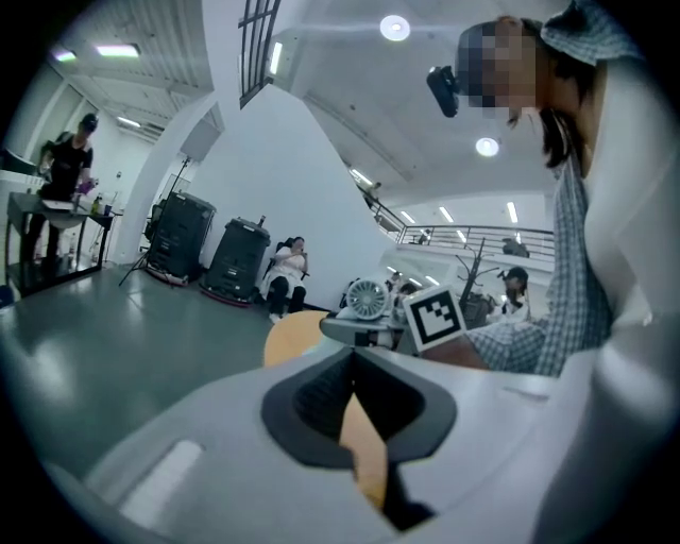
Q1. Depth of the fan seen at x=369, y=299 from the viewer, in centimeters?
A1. 21

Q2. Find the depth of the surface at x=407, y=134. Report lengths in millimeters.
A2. 3219

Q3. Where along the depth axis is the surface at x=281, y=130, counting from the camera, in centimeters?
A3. 189

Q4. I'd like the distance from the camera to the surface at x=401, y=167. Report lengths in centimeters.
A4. 432

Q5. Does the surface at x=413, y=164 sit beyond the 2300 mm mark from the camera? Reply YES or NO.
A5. YES.

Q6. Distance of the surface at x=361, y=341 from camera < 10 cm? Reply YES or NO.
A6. NO.

